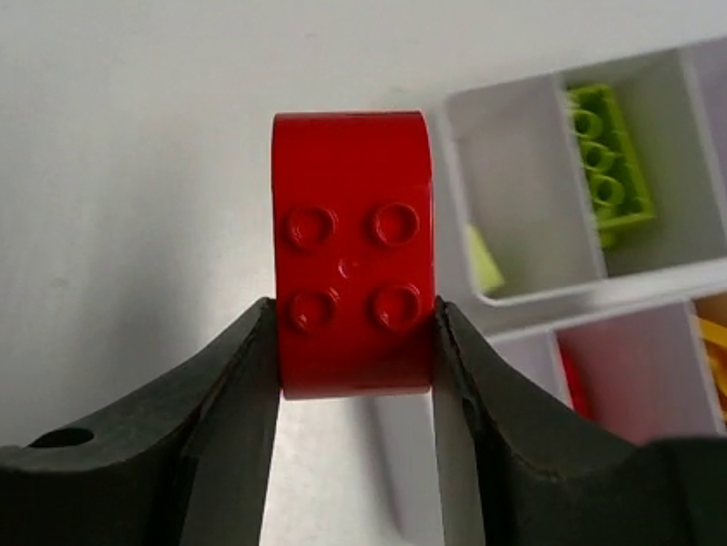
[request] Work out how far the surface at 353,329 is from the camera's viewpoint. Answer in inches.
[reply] 5.3 in, roughly.
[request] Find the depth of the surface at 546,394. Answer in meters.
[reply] It's about 0.095 m away.
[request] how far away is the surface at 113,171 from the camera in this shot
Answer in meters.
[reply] Roughly 0.309 m.
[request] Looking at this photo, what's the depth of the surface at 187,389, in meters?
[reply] I'd estimate 0.095 m.
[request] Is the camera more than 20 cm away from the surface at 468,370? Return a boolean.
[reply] false
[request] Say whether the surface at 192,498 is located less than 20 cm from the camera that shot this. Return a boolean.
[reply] true
